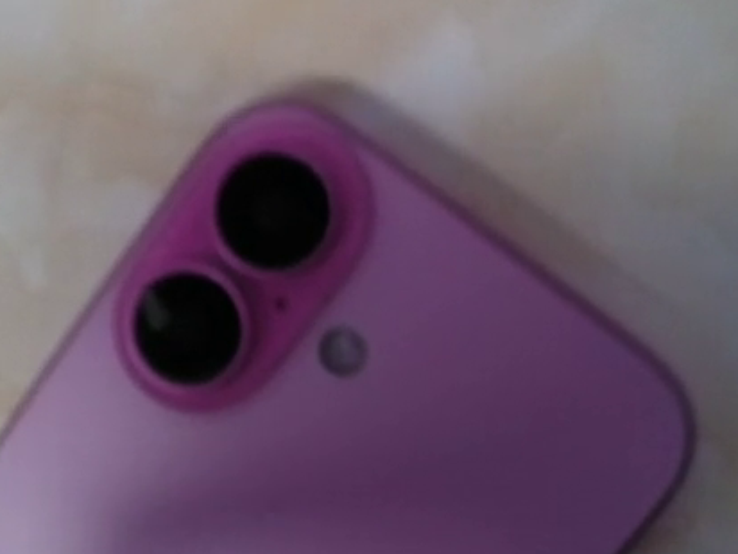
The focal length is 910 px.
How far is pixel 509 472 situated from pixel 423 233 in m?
0.03

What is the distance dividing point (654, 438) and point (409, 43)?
0.186ft

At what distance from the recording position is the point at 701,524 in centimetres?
11.0

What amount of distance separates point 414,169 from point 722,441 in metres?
0.05

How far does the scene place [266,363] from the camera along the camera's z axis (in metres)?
0.11

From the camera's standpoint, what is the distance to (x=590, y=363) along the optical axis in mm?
107

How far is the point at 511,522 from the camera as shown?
10.8 cm

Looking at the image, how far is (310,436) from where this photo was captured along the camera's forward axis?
0.11 m

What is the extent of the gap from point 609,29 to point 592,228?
2.5 cm

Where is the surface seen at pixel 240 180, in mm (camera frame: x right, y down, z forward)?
(-15, -12, 107)

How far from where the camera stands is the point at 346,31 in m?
0.12

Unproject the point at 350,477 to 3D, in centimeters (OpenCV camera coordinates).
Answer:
(-0.2, 2.4, 11.0)

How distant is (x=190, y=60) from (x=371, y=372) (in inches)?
1.87

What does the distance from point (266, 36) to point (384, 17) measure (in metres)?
0.02

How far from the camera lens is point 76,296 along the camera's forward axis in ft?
0.40

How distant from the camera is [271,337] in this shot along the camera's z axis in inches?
4.28

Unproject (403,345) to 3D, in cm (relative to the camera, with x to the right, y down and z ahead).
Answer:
(0.4, 0.8, 10.9)

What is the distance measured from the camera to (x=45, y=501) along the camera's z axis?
0.384ft
